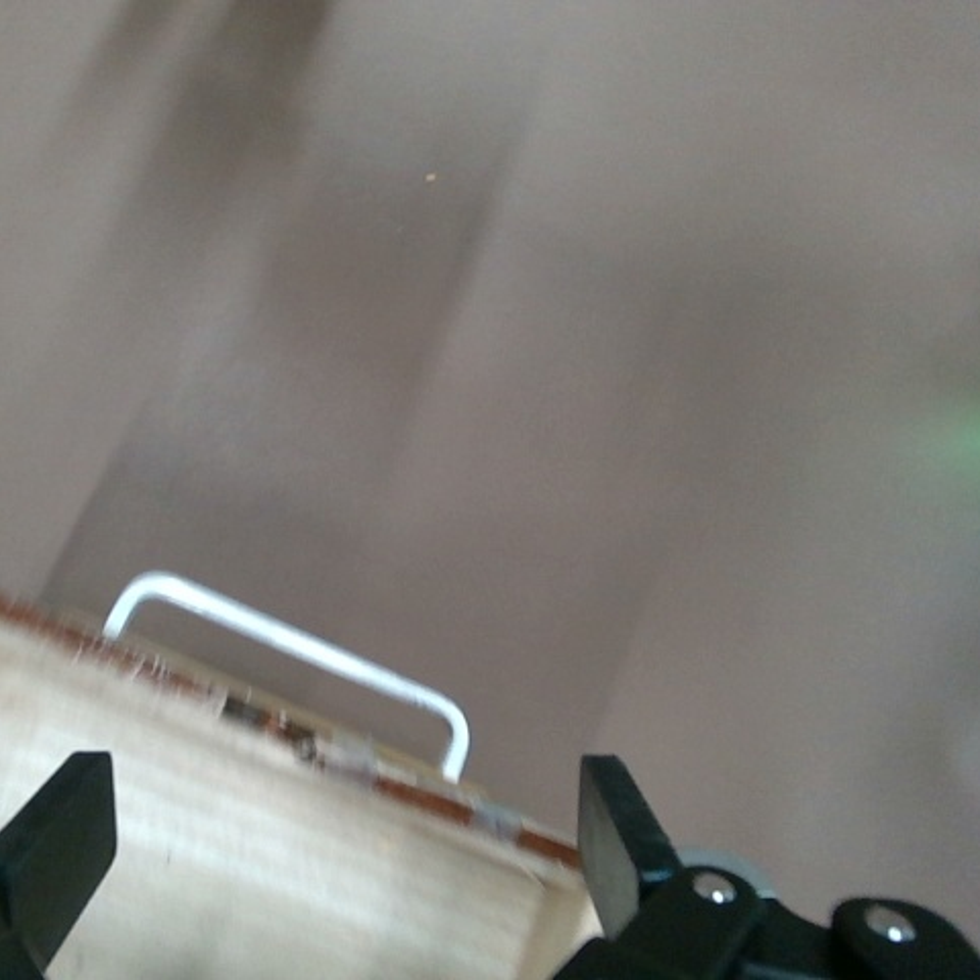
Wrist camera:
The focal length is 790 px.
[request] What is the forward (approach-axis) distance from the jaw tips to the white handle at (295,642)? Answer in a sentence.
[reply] The forward offset of the white handle at (295,642) from the gripper's fingertips along the gripper's pointing direction is 32.1cm.
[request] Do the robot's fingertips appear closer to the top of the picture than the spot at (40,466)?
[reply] No.
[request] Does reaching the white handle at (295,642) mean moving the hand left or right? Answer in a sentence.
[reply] Compared with the jaws, the white handle at (295,642) is off to the left.
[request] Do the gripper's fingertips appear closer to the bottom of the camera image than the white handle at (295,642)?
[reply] Yes.
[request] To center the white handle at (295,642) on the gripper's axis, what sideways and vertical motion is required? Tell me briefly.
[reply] You'd move 5.3cm to the left and 5.5cm down.
